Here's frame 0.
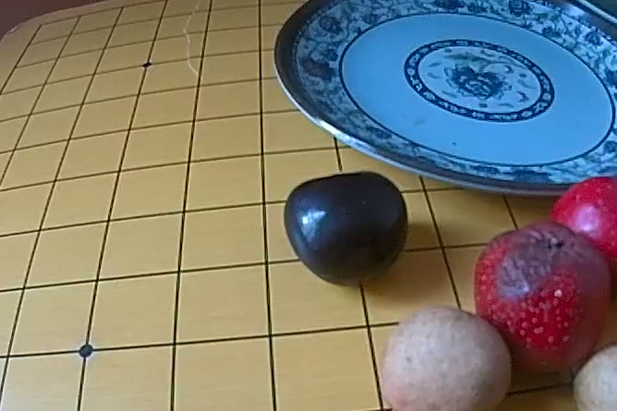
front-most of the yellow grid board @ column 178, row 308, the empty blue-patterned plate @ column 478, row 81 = yellow grid board
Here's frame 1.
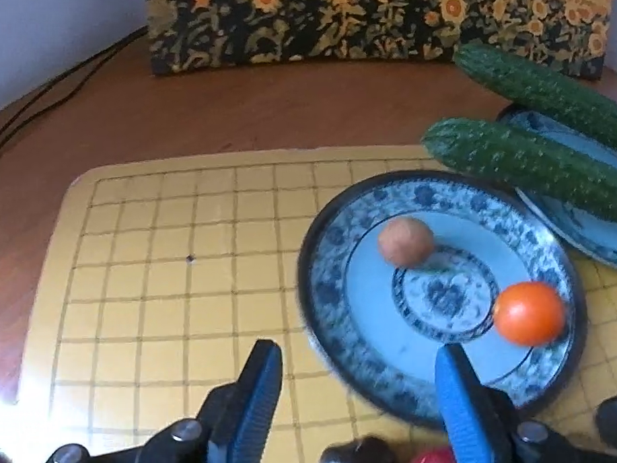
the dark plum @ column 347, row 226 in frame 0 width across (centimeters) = 2.8
